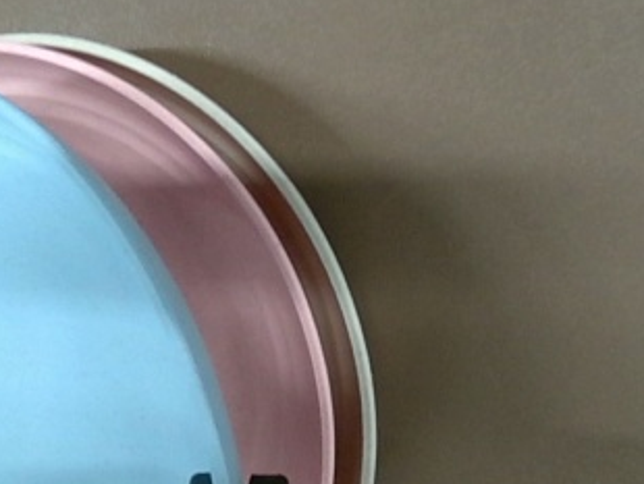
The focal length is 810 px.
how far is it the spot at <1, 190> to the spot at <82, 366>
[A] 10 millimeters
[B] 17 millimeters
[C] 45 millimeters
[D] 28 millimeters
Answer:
C
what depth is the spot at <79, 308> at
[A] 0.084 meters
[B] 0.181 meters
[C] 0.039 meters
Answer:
B
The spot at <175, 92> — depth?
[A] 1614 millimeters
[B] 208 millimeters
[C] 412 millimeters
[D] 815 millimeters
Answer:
B
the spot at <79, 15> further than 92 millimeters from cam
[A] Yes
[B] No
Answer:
A
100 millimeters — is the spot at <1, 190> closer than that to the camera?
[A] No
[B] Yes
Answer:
A
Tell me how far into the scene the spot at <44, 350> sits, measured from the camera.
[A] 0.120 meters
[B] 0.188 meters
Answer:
B
